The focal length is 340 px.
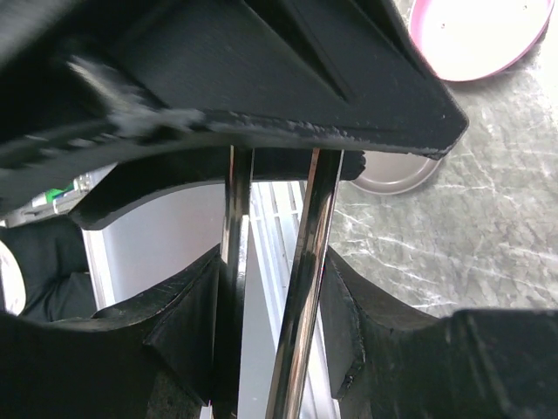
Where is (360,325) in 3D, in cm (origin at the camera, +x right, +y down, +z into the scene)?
(1.5, 2.3, 6.6)

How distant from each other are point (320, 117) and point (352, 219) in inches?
12.97

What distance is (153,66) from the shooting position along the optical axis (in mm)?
63

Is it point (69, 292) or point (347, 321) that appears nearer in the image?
point (347, 321)

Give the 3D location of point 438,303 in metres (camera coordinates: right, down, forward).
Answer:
(0.159, 0.099, 0.353)

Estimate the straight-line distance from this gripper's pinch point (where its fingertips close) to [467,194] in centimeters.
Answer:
25.6

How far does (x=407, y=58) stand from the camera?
87 mm

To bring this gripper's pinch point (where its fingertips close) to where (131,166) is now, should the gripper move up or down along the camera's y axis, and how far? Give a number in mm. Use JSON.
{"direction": "up", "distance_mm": 35}

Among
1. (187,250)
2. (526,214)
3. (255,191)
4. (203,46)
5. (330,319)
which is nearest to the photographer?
(203,46)

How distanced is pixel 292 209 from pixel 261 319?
0.170 meters

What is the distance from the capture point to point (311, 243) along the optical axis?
113mm

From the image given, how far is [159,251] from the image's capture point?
605 mm

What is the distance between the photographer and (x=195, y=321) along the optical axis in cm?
9.2

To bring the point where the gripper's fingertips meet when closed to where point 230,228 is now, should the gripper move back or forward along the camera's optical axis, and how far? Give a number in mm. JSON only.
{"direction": "back", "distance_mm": 41}

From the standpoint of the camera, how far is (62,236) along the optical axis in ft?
3.032

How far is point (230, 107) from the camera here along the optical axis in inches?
2.71

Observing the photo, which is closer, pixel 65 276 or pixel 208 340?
pixel 208 340

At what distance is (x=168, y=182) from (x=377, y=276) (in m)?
0.307

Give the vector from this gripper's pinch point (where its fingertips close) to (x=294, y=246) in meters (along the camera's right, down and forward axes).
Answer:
(0.017, 0.032, 0.298)

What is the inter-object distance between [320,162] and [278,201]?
13.35 inches

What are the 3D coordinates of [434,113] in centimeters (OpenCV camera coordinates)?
(3.9, -2.4, 8.8)

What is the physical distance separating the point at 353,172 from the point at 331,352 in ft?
0.262

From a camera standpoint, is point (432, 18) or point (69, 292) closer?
point (432, 18)

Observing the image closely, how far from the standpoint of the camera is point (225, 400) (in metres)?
0.110

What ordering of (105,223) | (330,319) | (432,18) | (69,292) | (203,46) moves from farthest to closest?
(69,292) > (432,18) > (105,223) > (330,319) > (203,46)

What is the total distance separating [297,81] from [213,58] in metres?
0.019

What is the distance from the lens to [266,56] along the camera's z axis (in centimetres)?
7.5
